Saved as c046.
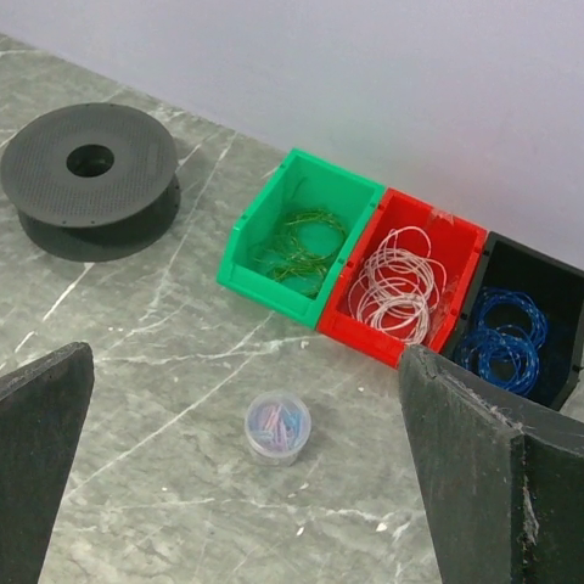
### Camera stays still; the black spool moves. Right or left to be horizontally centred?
right

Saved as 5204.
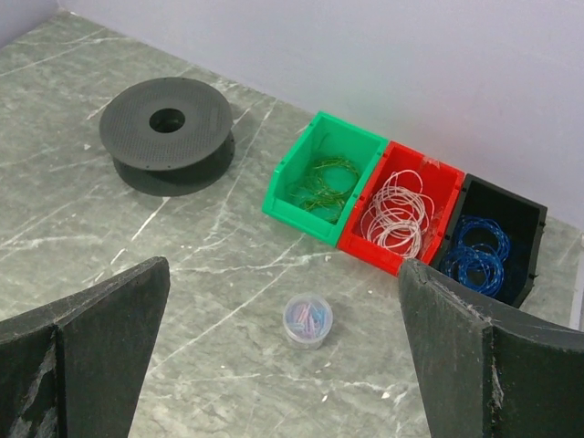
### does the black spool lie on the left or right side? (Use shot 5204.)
left

